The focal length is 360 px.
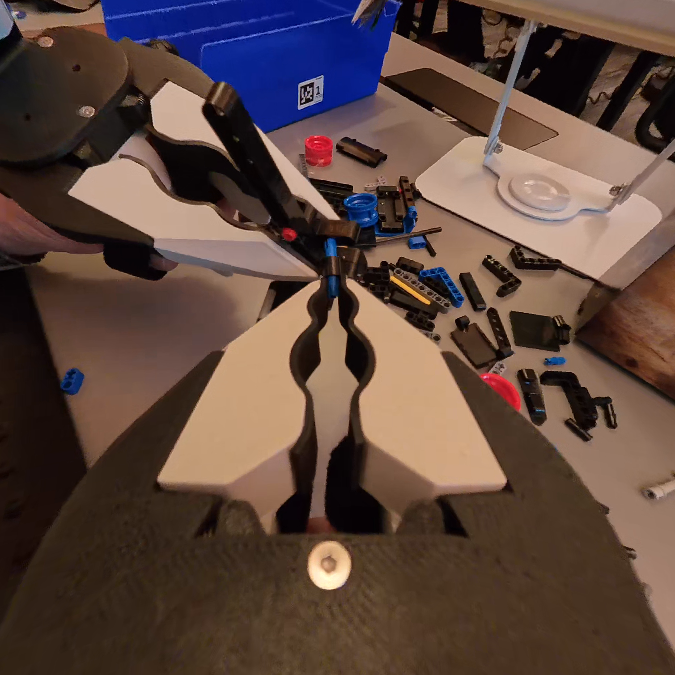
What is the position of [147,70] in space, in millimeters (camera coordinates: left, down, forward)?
(85, -120, 152)

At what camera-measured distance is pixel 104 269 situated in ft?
0.946

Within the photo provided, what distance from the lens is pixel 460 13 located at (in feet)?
6.078

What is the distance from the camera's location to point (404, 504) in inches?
2.83

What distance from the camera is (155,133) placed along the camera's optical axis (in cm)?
14.6

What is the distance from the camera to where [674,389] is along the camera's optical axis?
0.245 metres

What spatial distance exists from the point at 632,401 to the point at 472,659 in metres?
0.281

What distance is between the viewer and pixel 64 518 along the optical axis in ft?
0.196

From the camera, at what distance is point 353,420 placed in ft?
0.253

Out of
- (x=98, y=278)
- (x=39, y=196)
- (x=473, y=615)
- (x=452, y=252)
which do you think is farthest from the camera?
(x=452, y=252)

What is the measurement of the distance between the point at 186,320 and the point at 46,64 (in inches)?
6.26

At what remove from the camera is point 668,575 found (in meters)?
0.198

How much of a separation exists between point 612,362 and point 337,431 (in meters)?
0.211

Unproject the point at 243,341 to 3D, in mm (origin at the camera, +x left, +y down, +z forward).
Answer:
(25, 0, 97)

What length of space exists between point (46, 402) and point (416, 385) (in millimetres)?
228

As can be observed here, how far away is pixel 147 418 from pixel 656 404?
31.4 centimetres

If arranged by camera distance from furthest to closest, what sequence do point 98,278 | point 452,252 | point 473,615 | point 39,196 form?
point 452,252 > point 98,278 > point 39,196 > point 473,615

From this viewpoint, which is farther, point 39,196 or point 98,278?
point 98,278

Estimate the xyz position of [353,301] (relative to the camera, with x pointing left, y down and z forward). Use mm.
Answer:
(-5, -13, 118)

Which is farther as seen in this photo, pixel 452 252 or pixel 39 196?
pixel 452 252

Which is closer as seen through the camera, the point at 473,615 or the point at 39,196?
the point at 473,615

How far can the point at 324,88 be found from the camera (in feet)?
1.416

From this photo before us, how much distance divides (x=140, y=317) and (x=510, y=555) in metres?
0.273
